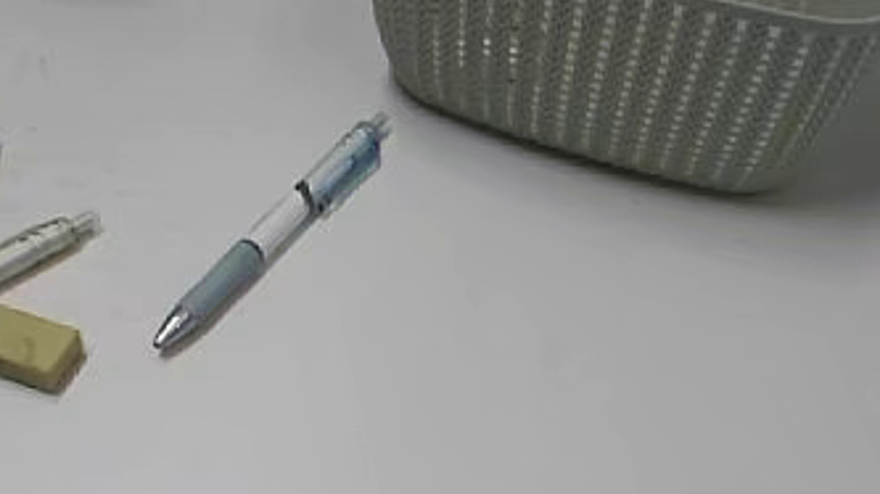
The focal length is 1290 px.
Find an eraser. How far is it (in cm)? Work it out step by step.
Pixel: (22, 347)
Opposite edges: (15, 379), (35, 319)
Span in the image = √((35 - 15)² + (379 - 319)²) = 63 px
True span ≈ 2.1 cm
Distance = focal length · true span / span in the image = 1290 · 2.1 / 63 = 43.0 cm
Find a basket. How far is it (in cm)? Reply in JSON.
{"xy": [661, 3], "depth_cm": 43.9}
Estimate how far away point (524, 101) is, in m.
0.499
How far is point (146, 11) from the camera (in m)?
0.559
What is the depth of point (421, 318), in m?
0.459
